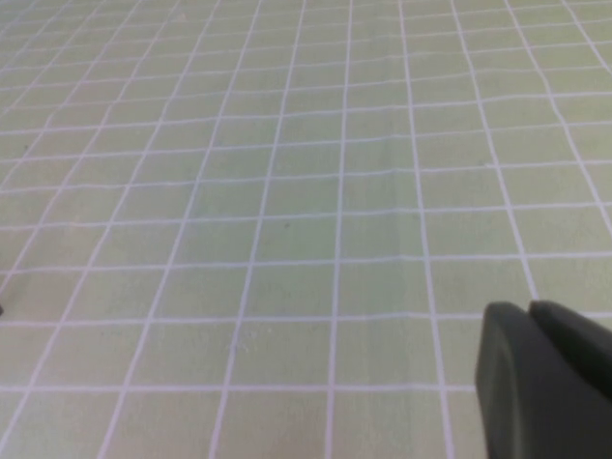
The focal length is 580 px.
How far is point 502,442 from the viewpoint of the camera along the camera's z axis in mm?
71

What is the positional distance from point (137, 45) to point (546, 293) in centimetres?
48.8

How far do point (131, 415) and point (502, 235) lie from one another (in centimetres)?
22.2

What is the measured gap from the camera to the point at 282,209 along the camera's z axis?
1.249 feet

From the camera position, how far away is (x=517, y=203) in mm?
360

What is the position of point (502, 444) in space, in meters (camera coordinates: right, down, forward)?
(0.024, 0.026, 0.071)

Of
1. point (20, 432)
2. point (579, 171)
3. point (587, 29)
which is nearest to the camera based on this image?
point (20, 432)

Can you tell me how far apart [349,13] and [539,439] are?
0.599 metres

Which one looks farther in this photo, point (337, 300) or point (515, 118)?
point (515, 118)

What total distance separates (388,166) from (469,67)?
0.503 ft

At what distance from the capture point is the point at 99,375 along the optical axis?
29.1 centimetres

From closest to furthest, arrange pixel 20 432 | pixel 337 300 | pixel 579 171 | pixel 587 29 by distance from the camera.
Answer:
pixel 20 432
pixel 337 300
pixel 579 171
pixel 587 29

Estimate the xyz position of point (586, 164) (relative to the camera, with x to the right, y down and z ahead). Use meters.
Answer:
(0.180, -0.041, 0.381)

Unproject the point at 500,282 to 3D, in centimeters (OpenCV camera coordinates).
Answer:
(10.3, 2.8, 31.3)

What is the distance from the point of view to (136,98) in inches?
20.83

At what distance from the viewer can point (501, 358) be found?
0.309 ft

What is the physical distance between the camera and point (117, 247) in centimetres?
36.7

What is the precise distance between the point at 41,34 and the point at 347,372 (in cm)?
59.2

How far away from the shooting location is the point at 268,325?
0.307 m

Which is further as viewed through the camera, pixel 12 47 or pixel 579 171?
pixel 12 47

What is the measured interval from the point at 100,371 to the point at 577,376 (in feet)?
0.836

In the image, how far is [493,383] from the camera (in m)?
0.092

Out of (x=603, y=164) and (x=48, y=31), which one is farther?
(x=48, y=31)
